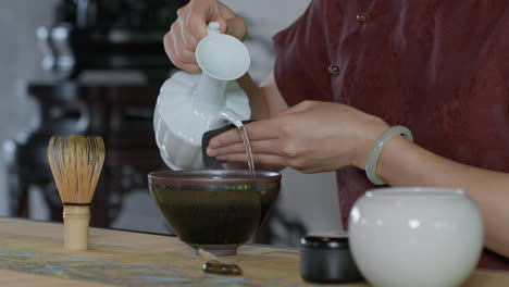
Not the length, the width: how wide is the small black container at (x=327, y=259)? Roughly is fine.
Roughly 2 inches
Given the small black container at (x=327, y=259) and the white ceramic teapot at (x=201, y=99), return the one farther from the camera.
The white ceramic teapot
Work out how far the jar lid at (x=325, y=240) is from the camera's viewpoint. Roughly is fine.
Roughly 35 inches
